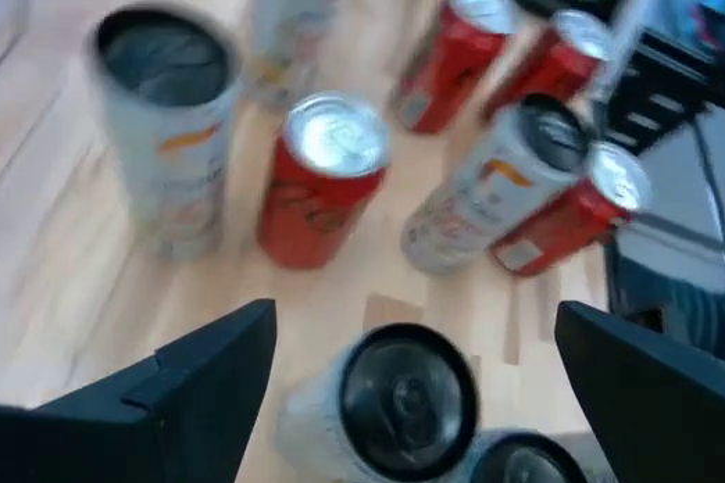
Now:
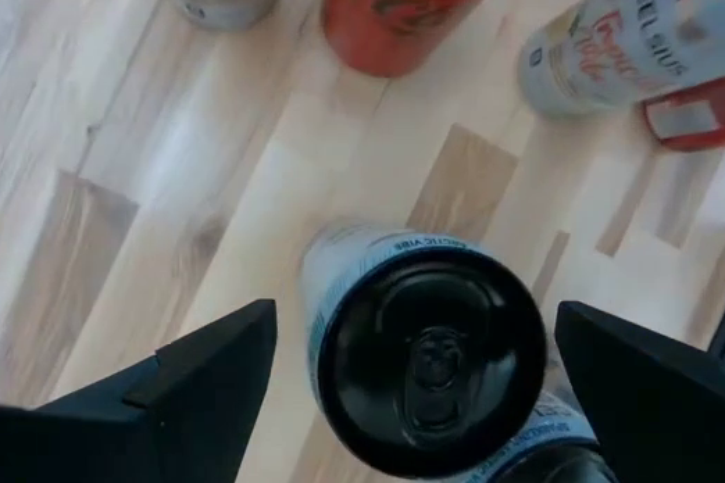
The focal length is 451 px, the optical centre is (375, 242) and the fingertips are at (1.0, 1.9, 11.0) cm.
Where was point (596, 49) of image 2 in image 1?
[447, 219]
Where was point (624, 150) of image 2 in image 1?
[493, 285]
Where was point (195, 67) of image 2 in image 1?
[163, 291]
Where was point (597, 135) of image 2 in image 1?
[472, 279]
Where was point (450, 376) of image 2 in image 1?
[422, 404]
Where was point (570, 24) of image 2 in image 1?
[425, 211]
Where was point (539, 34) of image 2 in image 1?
[409, 221]
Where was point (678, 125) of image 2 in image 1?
[519, 258]
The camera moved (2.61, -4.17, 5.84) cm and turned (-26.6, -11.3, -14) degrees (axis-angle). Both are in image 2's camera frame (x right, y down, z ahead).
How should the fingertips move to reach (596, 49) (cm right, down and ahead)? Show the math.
In image 1: (447, 219)
Lens distortion: small, but there's too little parallax to triangulate reliably
Depth by eye ≈ 20.0 cm
Right of the camera ≈ 9.9 cm
Down from the camera ≈ -8.7 cm
From the fingertips = (right, down, depth) - fingertips = (9.9, -8.7, 20.0) - (1.0, 1.9, 11.0) = (8.9, -10.6, 9.0) cm
If I closed now, would that point be between the fingertips? no
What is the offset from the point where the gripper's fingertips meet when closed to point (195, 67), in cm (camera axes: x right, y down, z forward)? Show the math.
In image 1: (163, 291)
Lens distortion: small
Corrected for the turn = (163, 291) rotated by (26.6, 11.3, 14) degrees = (272, 35)
Parallax in x = 272 - 195 = 77 px
Pixels from centre = 272 - 375 = -103 px
Depth = (focal length · move right - pixels from centre · move ahead) / parallax = (451 · 2.61 - (-103) · 5.84) / 77 = (1177.11 - (-601.52)) / 77 = 1778.63 / 77 = 23.1 cm
Right of the camera ≈ -9.3 cm
Down from the camera ≈ -9.1 cm
From the fingertips = (right, down, depth) - fingertips = (-9.3, -9.1, 23.1) - (1.0, 1.9, 11.0) = (-10.3, -11.0, 12.1) cm
If I closed now, would that point be between the fingertips? no
